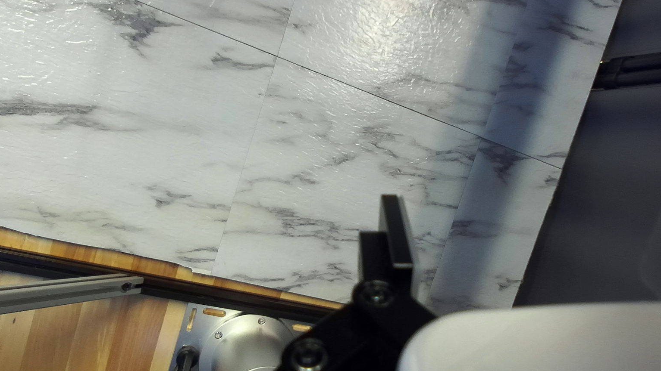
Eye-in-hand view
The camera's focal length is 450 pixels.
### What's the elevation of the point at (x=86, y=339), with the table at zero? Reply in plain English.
Its height is 0.0 in.

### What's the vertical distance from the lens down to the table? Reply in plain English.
The camera is at 21.9 in.

